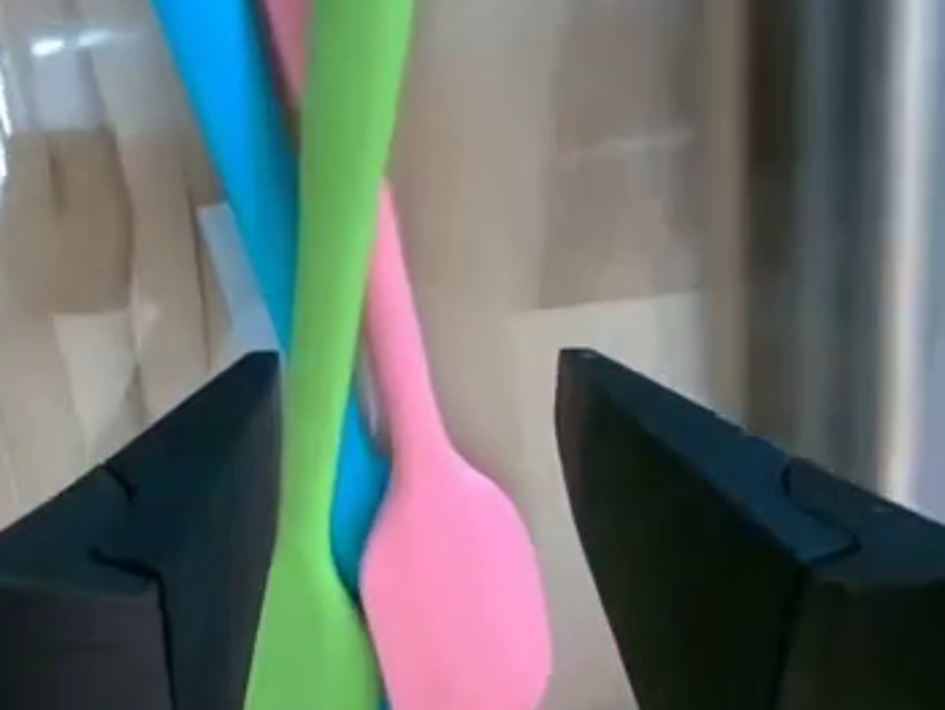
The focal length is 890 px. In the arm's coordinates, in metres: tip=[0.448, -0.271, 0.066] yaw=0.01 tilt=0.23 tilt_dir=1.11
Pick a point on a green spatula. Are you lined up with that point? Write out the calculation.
Green spatula: pixel (334, 280)
Where the gripper would land: (373, 293)
Error right in the image ~ -0.007 m
Error up in the image ~ 0.004 m
Image right, in the arm's axes = (cos(yaw), sin(yaw)) = (cos(0.01), sin(0.01)) = (1.000, 0.010)
Image up, in the arm's axes = (-sin(yaw), cos(yaw)) = (-0.010, 1.000)
Move = error right * image right + error up * image up = -0.007 * (1.000, 0.010) + 0.004 * (-0.010, 1.000) = (-0.007, 0.004) m
Goal = tip + move = (0.448, -0.271) + (-0.007, 0.004) = (0.441, -0.267) m
Length of the move = sqrt((-0.007)**2 + 0.004**2) = 0.008 m
Lined up (within 0.02 m)? 0.008 < 0.02, so yes
